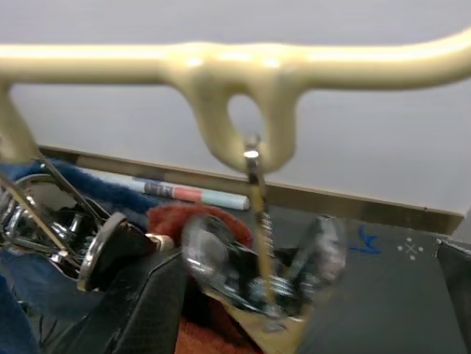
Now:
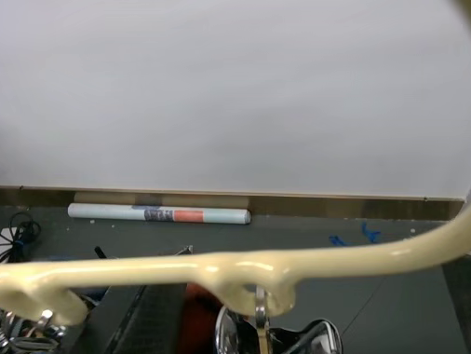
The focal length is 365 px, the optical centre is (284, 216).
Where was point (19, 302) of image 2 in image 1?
moved
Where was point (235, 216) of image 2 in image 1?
[233, 201]
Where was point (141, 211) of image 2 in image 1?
[142, 183]
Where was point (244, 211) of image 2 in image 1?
[243, 198]
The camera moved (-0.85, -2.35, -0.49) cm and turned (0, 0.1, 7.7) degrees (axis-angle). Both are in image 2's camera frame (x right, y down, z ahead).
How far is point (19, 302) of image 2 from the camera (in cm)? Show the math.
Match in image 1: it moved, so can't triangulate
Depth ≈ 7.0 cm
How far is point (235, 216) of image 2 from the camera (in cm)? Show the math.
Match in image 1: (233, 201)
Lens distortion: small
With the camera's turn undone = (233, 201) rotated by (0, -0.1, -7.7) degrees = (231, 208)
Shift in y = 208 − 216 = -8 px, too small to triangulate
Depth ≈ 102.1 cm
